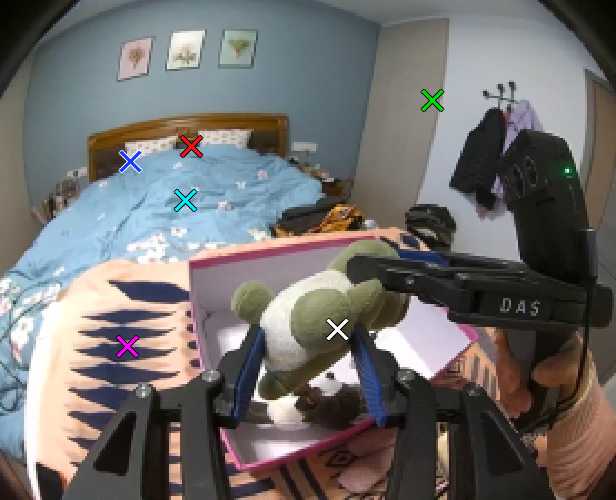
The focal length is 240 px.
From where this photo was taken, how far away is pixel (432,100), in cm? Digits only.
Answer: 130.6
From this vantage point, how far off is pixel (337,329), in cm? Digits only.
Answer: 9.6
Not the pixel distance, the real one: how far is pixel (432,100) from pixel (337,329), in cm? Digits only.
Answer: 205.1
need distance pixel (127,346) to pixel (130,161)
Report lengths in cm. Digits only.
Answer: 172.6
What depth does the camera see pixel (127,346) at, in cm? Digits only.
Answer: 26.1
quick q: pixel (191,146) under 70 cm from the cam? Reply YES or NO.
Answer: NO
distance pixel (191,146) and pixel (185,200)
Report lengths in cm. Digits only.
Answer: 94.2
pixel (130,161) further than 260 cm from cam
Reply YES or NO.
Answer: NO
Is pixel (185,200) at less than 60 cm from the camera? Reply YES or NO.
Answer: NO
